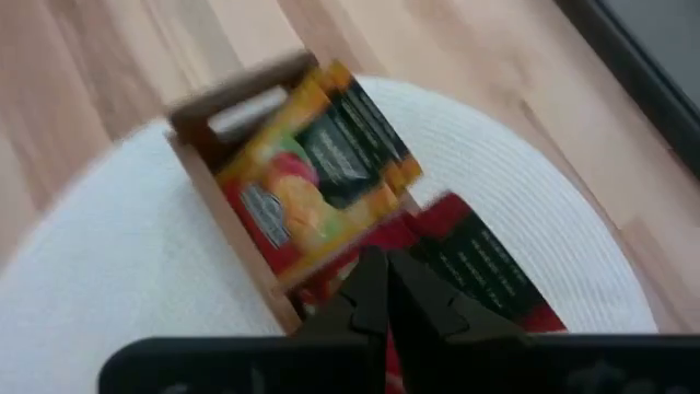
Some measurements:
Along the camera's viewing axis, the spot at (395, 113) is 23.2 centimetres out.
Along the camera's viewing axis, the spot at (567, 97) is 27.0 centimetres out.
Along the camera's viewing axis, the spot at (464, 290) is 12.8 centimetres out.
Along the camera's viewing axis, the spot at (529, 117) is 25.6 centimetres out.
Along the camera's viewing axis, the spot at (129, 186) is 18.6 centimetres out.
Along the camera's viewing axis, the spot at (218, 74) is 21.6 centimetres out.
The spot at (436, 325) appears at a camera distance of 6.2 centimetres.
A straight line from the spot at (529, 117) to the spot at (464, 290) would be 18.0 centimetres long.
